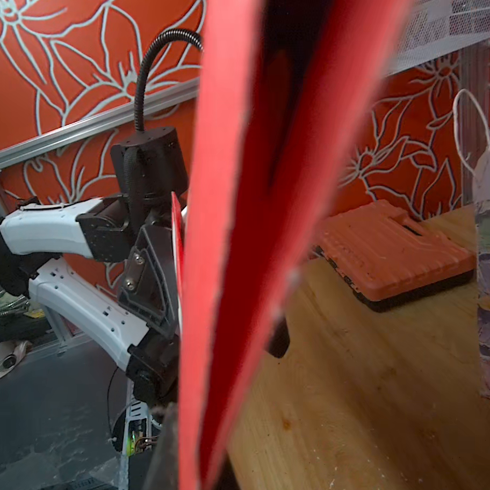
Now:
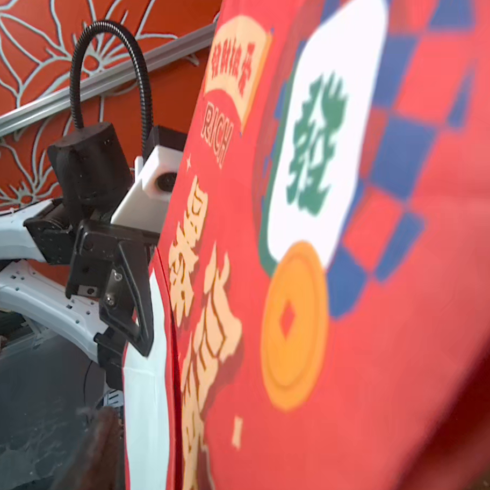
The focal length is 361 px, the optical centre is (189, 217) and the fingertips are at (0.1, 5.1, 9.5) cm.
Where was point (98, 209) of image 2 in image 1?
[154, 209]
